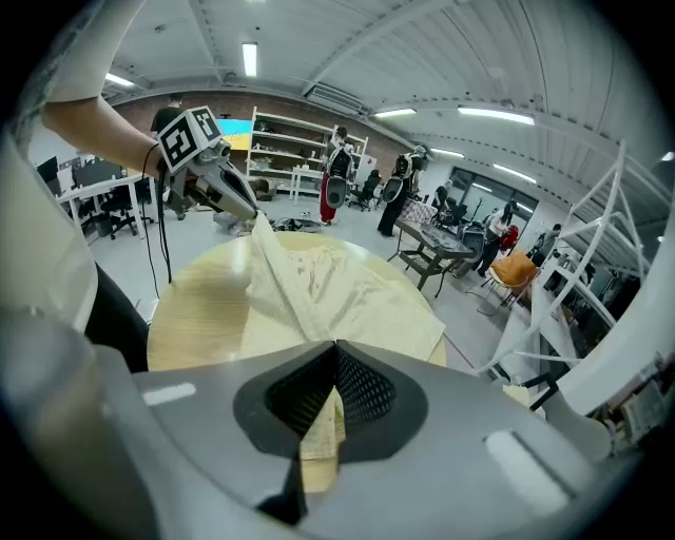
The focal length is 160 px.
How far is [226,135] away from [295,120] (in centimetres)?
168.1

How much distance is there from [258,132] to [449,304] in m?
4.784

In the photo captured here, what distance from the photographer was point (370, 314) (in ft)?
0.972

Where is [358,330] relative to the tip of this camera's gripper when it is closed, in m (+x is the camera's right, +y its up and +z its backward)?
(0.040, -0.063, -0.152)

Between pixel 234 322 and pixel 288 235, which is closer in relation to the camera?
pixel 234 322

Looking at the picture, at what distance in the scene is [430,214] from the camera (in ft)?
9.683

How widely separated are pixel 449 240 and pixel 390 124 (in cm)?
511.5

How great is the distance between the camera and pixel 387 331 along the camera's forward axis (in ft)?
0.892

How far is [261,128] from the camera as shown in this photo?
8.989 ft

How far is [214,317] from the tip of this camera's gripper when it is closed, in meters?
0.232

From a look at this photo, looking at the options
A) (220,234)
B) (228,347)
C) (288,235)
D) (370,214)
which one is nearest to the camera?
(228,347)

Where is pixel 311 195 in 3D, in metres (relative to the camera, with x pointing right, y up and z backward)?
(-0.791, 1.987, -4.435)

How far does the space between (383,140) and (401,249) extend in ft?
14.079

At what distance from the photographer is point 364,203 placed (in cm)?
452.0

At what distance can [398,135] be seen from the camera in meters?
4.286

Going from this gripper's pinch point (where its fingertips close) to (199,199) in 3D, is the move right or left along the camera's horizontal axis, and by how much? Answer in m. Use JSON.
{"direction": "left", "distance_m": 0.219}

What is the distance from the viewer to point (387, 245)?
2.634m

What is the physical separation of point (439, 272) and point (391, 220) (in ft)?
5.399

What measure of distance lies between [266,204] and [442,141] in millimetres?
5481

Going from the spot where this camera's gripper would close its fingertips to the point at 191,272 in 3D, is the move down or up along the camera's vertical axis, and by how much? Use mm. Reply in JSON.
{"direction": "up", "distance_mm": 32}

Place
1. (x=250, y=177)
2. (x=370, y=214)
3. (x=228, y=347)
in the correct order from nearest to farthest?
(x=228, y=347), (x=250, y=177), (x=370, y=214)

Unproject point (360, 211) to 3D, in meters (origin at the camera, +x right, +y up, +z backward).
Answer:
(0.589, 1.413, -4.203)

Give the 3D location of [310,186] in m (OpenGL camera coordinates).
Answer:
(-0.841, 2.318, -4.473)

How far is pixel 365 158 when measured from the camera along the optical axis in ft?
13.814

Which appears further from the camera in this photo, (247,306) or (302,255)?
(302,255)

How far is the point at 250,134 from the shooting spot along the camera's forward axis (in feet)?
8.947

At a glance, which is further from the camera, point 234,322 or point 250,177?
point 250,177
